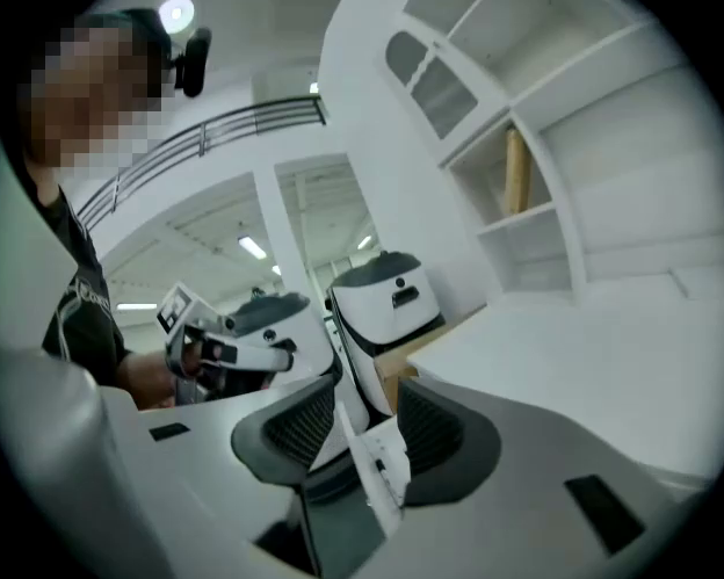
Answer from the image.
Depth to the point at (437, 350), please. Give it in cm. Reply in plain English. 43.1 cm, roughly.
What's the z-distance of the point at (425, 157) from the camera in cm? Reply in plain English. I'd estimate 88.6 cm.
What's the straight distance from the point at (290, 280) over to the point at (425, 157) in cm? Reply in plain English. Looks like 141.0 cm.
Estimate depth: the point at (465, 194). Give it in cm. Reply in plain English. Roughly 52.9 cm from the viewpoint.
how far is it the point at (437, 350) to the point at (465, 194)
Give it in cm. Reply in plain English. Best guess: 54.2 cm.
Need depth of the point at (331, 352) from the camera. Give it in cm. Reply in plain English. Its depth is about 88.5 cm.
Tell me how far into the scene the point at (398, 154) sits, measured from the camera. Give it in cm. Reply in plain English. 108.2 cm, roughly.
